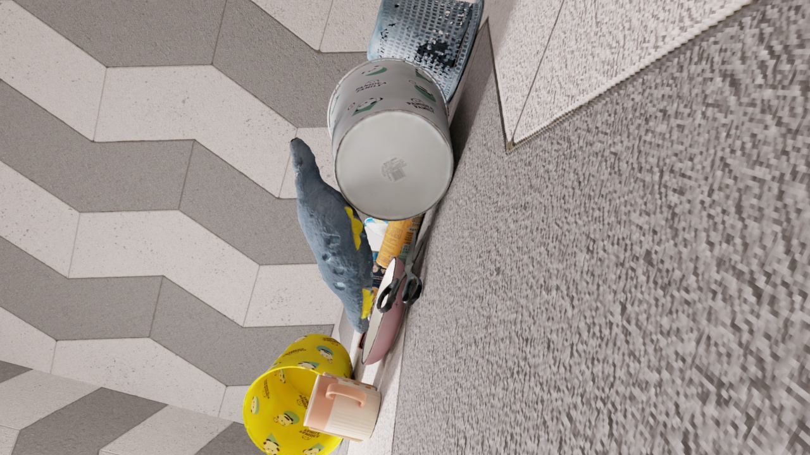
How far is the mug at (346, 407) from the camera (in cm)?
91.9
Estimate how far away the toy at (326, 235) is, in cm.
94.4
